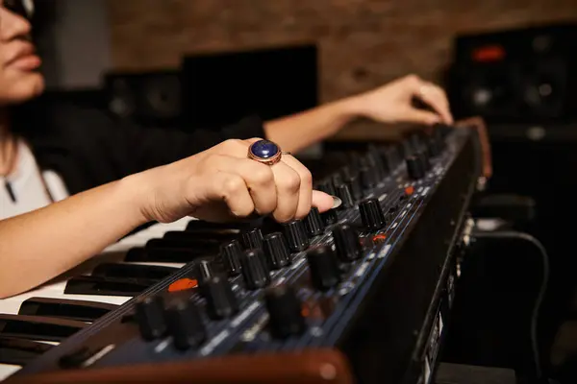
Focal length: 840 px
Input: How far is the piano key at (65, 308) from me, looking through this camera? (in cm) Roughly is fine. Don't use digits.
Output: seventy centimetres
